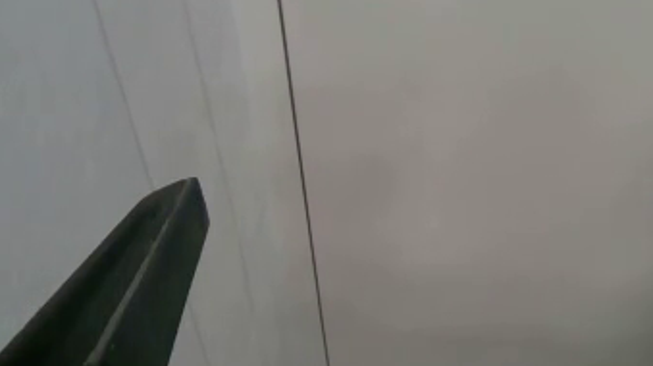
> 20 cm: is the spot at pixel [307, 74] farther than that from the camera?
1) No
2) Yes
2
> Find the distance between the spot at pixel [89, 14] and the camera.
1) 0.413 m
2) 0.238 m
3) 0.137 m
2
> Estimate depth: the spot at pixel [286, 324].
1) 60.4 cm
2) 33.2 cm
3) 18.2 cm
1
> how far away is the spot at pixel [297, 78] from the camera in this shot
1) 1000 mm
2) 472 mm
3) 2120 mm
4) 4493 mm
2
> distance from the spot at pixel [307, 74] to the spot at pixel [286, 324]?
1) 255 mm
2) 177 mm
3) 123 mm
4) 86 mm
1
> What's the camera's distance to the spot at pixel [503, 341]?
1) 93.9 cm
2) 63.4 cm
2
